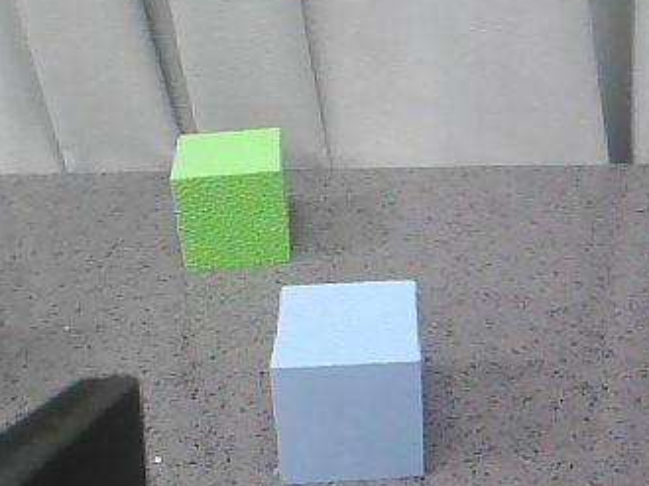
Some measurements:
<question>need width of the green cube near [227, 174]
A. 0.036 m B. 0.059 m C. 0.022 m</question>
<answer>B</answer>
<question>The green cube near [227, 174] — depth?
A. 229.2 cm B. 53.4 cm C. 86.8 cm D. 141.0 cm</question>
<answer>B</answer>
